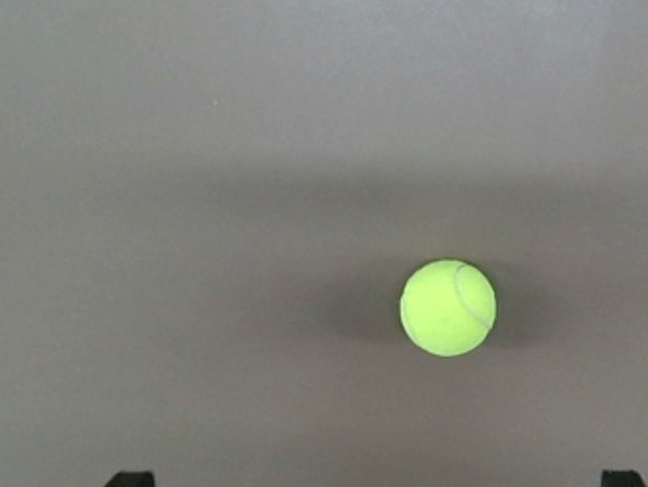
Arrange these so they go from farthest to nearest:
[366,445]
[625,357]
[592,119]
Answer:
[366,445] > [625,357] > [592,119]

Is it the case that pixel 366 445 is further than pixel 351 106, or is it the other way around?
pixel 366 445

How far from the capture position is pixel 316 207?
0.542 meters

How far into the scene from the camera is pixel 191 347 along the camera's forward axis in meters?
0.583

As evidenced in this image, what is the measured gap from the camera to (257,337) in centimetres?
57.4

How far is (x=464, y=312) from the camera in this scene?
1.531 feet

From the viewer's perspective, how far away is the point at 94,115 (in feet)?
1.794

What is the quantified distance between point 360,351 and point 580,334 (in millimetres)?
162

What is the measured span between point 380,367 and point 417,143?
0.169 m

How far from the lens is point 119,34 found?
528 millimetres

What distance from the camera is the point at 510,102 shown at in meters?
0.501

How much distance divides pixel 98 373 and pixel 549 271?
34.4cm

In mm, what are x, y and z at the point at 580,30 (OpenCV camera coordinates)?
(172, -143, 481)

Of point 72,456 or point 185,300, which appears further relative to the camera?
point 72,456

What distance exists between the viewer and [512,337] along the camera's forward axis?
54.4 centimetres

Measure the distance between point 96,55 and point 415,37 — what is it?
0.219 meters

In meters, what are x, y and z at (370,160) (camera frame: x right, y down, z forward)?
(0.033, -0.058, 0.527)

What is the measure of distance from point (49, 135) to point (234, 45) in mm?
147

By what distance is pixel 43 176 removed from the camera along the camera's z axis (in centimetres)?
56.3

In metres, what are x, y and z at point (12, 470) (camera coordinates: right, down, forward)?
(-0.237, 0.174, 0.628)

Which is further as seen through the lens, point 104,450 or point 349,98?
point 104,450

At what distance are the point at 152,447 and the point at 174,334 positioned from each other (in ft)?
0.309

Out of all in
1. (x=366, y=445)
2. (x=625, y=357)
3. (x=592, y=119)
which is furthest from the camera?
(x=366, y=445)
